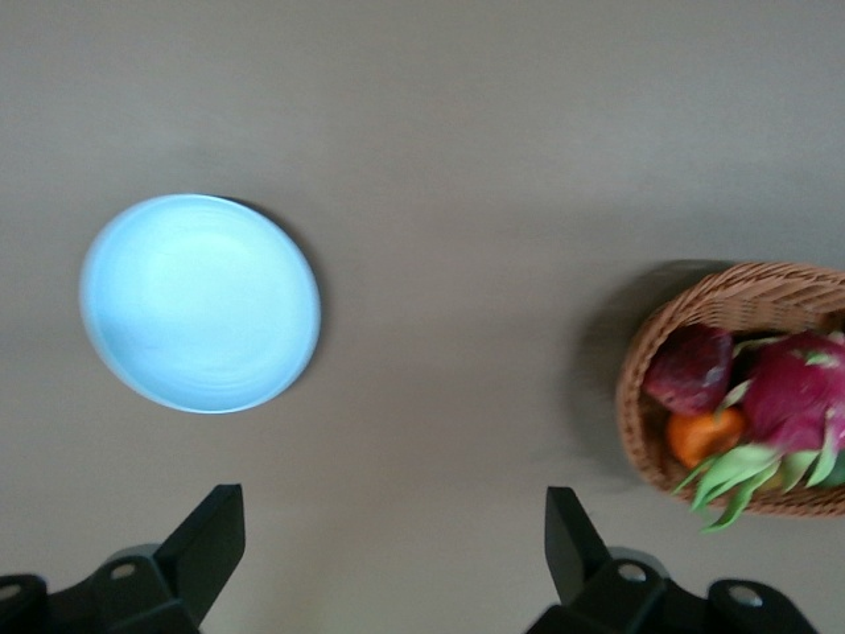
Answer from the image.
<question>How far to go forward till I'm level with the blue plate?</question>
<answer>30.6 cm</answer>
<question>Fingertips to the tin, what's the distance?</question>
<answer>There isn't a tin in this view.</answer>
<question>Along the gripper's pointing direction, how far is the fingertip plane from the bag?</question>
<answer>I don't see the bag anywhere in the frame.</answer>
